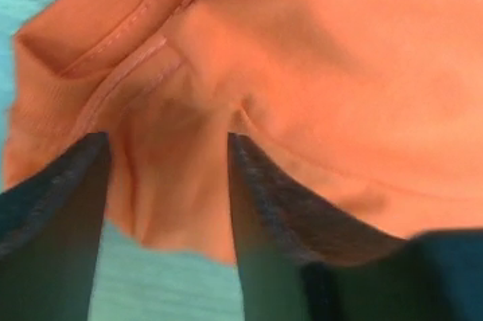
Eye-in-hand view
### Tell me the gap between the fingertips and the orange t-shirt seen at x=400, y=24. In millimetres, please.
72 mm

